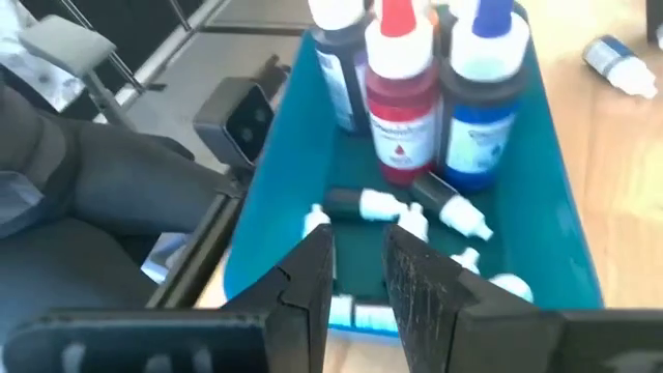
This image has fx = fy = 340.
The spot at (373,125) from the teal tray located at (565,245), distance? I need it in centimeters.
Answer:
10.0 centimeters
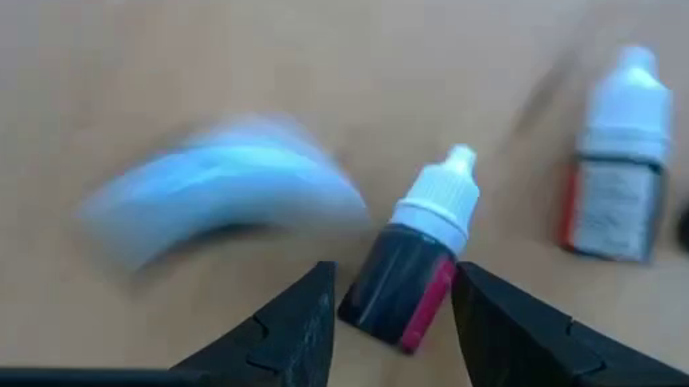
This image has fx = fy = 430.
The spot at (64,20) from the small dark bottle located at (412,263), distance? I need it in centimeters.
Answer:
9.4 centimeters
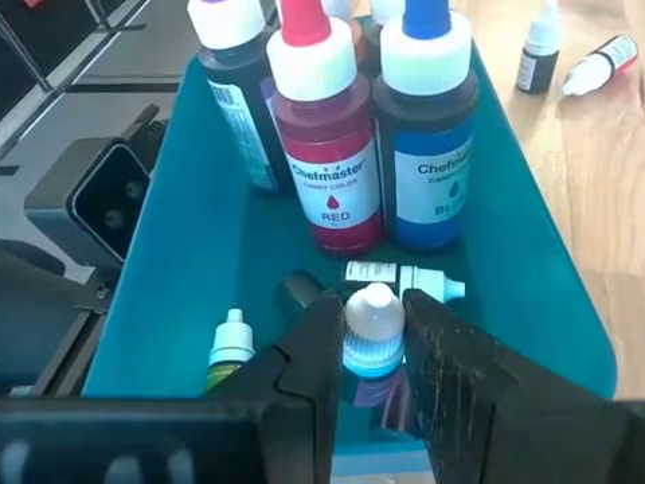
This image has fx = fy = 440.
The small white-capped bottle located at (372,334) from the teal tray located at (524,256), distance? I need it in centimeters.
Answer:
6.5 centimeters
